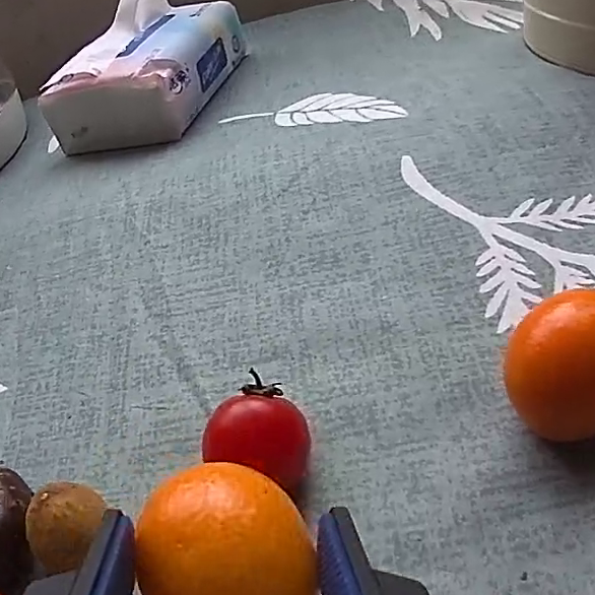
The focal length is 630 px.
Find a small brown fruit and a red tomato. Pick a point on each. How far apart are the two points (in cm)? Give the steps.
Small brown fruit: pixel (61, 525), depth ~ 15.9 cm
Red tomato: pixel (256, 440), depth ~ 15.9 cm
Gap in the image plane ~ 5.7 cm
Depth gap = 15.9 - 15.9 = 0.0 cm
Distance = sqrt(gap in the image plane**2 + depth gap**2) = sqrt(5.7**2 + 0.0**2) = 5.7 cm
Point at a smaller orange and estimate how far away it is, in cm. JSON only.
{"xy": [575, 377], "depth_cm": 13.4}
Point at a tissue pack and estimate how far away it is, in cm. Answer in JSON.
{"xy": [143, 71], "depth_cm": 32.6}
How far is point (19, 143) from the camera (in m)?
0.443
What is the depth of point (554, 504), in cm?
13.9
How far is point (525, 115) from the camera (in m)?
0.251
